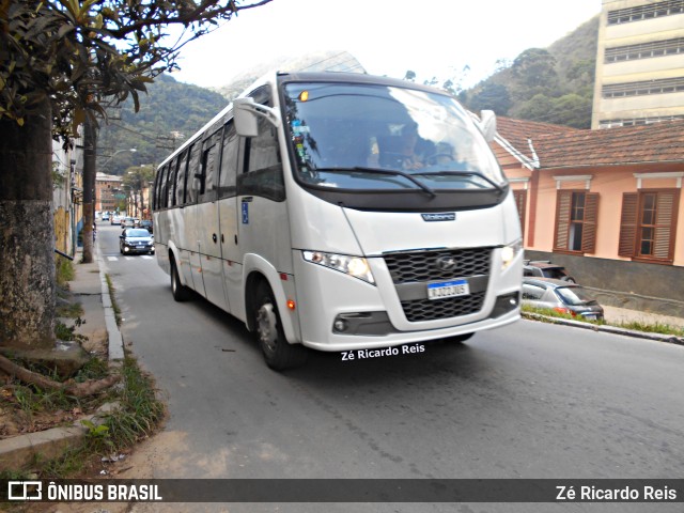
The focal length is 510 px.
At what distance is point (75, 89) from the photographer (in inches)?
155

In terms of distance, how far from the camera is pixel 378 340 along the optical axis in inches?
161

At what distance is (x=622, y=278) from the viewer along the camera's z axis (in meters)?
16.7

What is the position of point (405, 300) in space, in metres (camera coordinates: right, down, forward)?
(0.52, 0.36, 4.15)

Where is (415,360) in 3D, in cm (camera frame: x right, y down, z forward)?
(79, 112, 547)

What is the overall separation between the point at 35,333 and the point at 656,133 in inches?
702

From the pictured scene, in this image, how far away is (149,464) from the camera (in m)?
3.50

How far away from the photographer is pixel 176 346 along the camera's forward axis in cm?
662

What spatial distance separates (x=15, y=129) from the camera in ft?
14.2

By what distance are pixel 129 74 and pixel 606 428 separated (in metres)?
4.94

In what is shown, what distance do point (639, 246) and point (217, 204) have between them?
14.8 meters

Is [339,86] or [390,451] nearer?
[390,451]

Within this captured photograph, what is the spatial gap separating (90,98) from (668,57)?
68356 mm

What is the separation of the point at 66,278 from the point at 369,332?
1242cm

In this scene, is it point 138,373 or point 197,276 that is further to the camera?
point 197,276

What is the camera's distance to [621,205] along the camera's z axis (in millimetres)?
16703

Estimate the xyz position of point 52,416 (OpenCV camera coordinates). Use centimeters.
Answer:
(-222, 123, 389)

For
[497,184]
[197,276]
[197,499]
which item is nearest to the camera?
[197,499]

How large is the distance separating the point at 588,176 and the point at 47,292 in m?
17.4

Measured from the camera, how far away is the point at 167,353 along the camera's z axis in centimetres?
634

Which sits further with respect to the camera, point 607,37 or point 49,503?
point 607,37

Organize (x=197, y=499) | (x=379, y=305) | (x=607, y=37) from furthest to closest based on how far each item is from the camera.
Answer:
(x=607, y=37)
(x=379, y=305)
(x=197, y=499)

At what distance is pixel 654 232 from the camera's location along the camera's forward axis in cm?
1589
